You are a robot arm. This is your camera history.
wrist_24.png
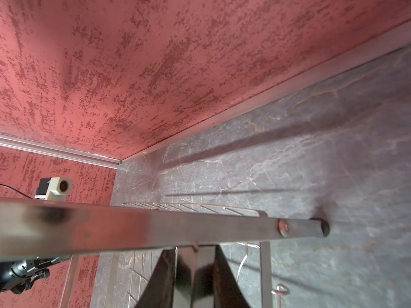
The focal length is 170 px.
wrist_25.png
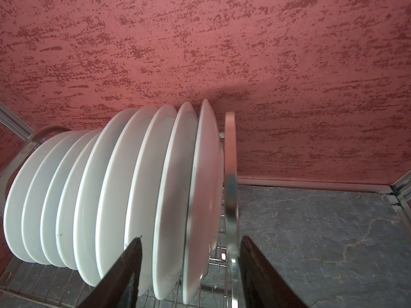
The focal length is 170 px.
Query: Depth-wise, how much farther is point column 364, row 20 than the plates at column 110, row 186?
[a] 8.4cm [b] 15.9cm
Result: [b]
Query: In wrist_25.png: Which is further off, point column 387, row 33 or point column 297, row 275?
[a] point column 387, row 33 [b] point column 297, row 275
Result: [b]
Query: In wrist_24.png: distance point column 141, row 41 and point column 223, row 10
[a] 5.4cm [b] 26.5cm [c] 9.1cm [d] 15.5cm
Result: [c]
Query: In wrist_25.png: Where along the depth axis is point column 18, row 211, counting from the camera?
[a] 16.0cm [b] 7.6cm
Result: [a]
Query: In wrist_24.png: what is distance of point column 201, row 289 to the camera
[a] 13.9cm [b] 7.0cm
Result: [b]
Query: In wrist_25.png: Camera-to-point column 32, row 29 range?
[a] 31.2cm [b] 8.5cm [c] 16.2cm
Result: [a]
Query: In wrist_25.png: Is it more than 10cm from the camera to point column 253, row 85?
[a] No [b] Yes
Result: [b]
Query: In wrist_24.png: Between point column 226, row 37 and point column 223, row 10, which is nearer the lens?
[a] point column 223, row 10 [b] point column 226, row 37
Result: [a]
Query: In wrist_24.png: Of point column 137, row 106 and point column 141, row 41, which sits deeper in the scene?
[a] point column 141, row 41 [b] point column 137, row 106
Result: [b]
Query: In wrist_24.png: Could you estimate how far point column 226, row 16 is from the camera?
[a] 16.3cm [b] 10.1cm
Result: [a]
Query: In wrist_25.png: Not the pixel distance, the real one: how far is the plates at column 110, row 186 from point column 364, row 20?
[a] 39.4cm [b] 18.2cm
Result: [a]
